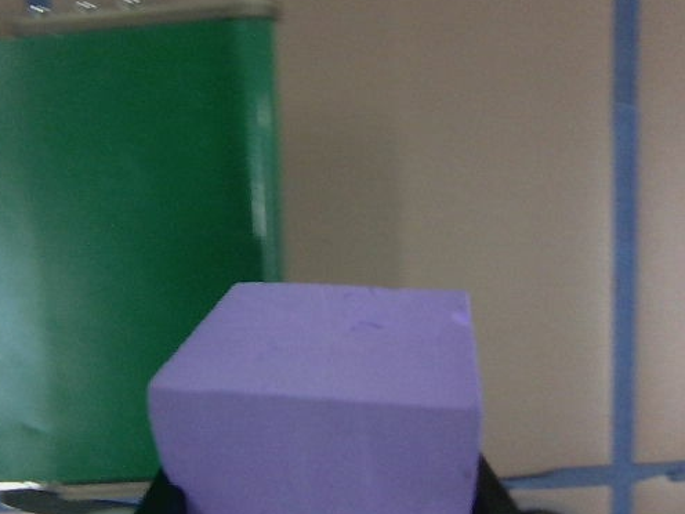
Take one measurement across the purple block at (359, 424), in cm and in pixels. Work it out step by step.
True size: about 6.3 cm
Edges: (151, 424), (481, 424)
Size in the image = 481 - 151 = 330 px
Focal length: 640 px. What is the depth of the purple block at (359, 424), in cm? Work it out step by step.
Distance = focal length * true size / size in the image = 640 * 6.3 / 330 = 12.2 cm
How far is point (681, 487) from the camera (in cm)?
28.3
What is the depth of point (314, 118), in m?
0.265
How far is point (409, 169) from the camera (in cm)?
26.6
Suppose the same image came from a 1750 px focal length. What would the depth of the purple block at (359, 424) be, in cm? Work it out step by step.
Distance = focal length * true size / size in the image = 1750 * 6.3 / 330 = 33.4 cm
